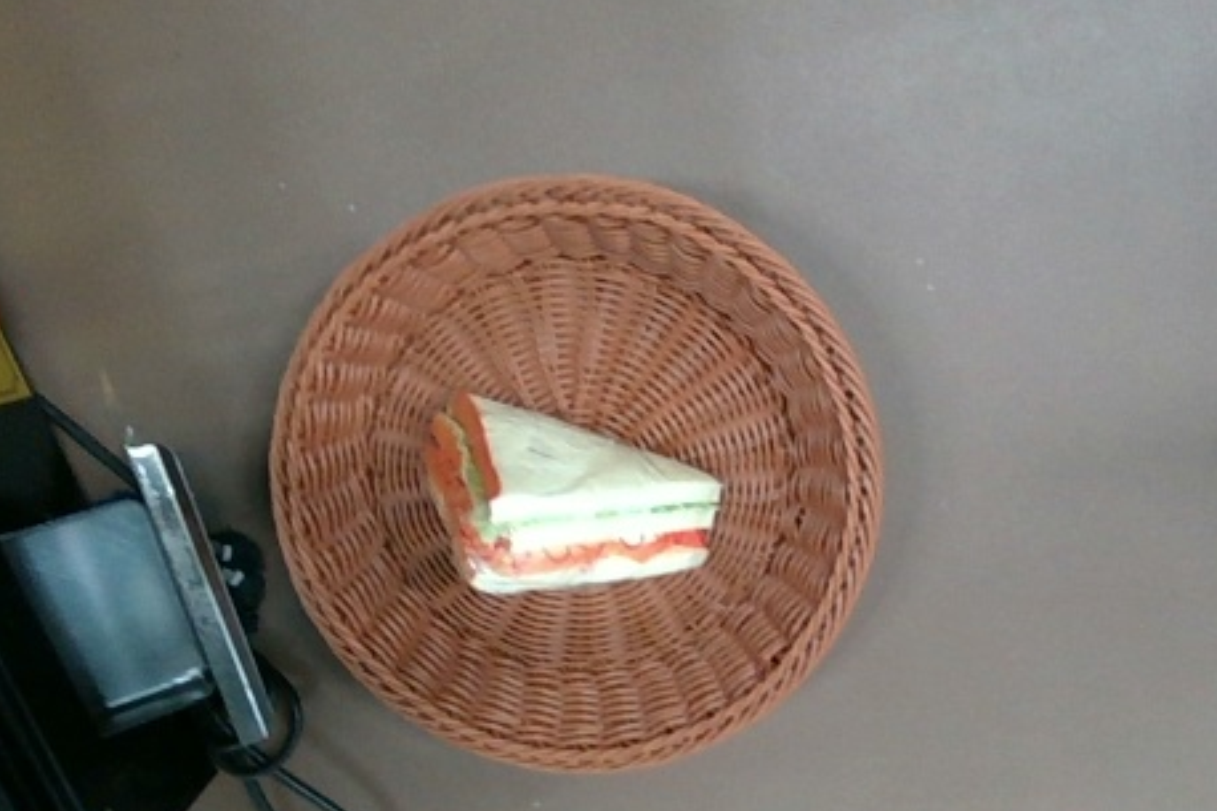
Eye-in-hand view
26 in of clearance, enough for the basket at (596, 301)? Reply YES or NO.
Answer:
YES
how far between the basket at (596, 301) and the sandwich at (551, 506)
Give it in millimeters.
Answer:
128 mm
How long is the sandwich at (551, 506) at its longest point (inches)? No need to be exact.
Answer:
6 in
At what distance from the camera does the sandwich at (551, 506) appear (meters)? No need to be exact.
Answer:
0.43 m
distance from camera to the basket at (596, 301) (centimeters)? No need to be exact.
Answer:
51 cm
